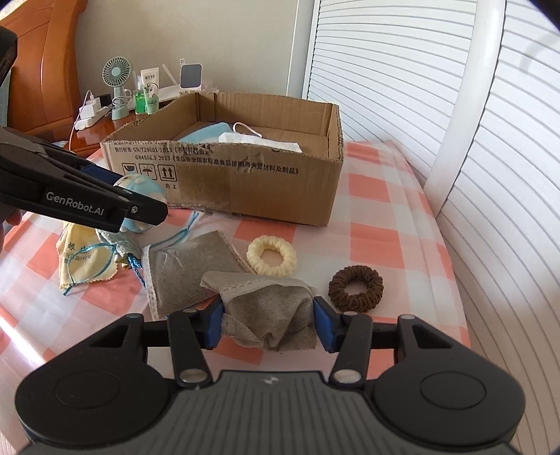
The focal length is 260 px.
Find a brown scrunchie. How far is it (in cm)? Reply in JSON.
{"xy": [362, 302], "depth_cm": 18.8}
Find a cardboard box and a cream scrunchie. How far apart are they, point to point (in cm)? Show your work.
Cardboard box: at (242, 179), depth ~ 23.4 cm
Cream scrunchie: at (265, 242), depth ~ 23.2 cm
Gap across the image ~ 6.2 cm
Depth gap = 23.4 - 23.2 = 0.2 cm
Total distance = sqrt(gap across the image**2 + depth gap**2) = sqrt(6.2**2 + 0.2**2) = 6.2 cm
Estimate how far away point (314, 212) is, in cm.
24.8
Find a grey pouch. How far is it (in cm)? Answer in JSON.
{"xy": [175, 264], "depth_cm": 19.6}
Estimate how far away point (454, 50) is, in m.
0.258
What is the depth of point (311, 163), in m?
0.211
